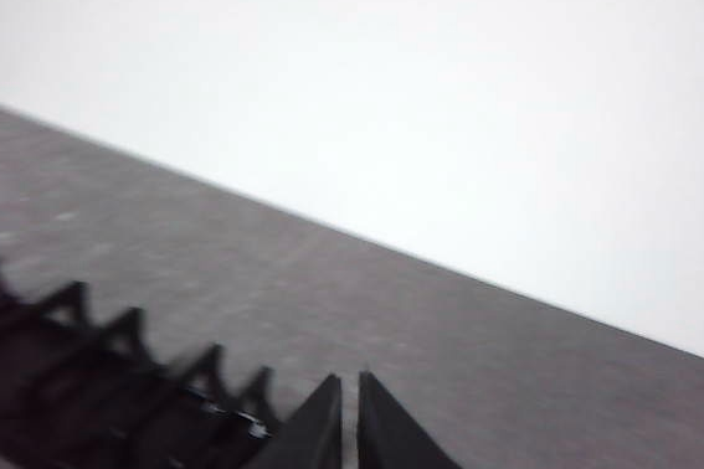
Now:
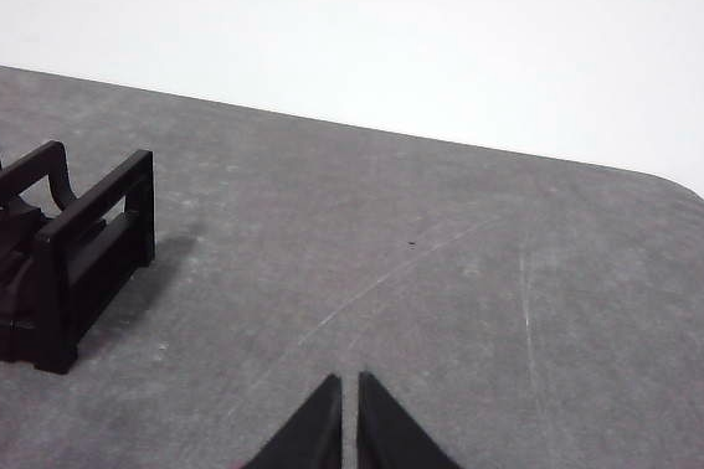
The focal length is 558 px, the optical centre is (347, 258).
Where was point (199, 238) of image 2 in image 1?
hidden
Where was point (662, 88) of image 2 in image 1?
out of view
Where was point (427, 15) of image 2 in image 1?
[624, 212]
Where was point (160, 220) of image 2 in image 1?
hidden
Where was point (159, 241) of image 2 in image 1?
hidden
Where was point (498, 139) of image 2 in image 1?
[682, 339]
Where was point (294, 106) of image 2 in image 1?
[470, 266]
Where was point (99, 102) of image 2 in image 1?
[300, 245]
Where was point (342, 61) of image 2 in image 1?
[525, 237]
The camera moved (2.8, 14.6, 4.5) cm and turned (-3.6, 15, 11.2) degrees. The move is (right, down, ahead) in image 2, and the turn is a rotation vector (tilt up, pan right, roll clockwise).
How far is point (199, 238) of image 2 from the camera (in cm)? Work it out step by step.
Same point in image 1: hidden, so can't triangulate
Depth ≈ 41.7 cm
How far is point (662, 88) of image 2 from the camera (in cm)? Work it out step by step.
Same point in image 1: out of view, so can't triangulate
Depth ≈ 68.8 cm
